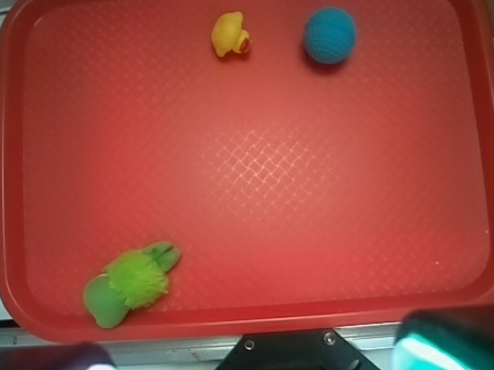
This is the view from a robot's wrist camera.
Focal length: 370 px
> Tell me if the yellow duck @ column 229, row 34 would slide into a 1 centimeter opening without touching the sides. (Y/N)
N.
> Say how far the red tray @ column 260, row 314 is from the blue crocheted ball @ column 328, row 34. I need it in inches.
8.4
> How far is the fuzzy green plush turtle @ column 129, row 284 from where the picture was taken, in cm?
25.6
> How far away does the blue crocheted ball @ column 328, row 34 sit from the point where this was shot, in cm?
26.6
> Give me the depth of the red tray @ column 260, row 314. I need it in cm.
26.8
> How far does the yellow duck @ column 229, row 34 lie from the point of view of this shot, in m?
0.278
